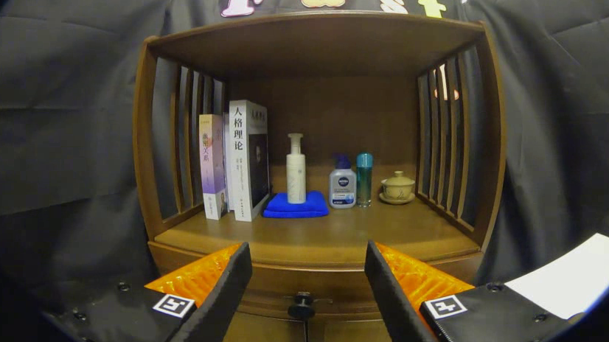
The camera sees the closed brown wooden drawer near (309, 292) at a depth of 0.31 meters.
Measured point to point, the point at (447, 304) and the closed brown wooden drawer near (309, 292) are 0.28 meters apart.
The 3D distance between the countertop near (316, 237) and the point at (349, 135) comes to 0.33 meters.
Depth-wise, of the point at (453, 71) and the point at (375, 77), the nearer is the point at (453, 71).
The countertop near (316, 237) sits 0.39 meters from the camera.
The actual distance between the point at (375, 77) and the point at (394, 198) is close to 0.36 meters.
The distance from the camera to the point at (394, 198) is 0.53 meters.
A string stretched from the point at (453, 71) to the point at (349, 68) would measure 0.24 meters.
